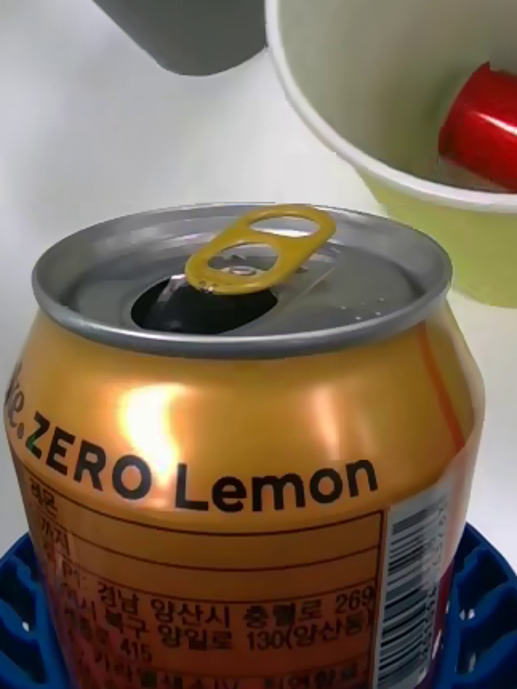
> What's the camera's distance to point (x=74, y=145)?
approx. 59.7 cm
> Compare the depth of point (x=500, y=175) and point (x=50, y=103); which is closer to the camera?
point (x=500, y=175)
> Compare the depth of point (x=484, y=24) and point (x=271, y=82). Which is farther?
point (x=271, y=82)
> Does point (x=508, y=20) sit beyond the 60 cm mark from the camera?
no
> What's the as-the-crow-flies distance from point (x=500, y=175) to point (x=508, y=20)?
approx. 9.2 cm
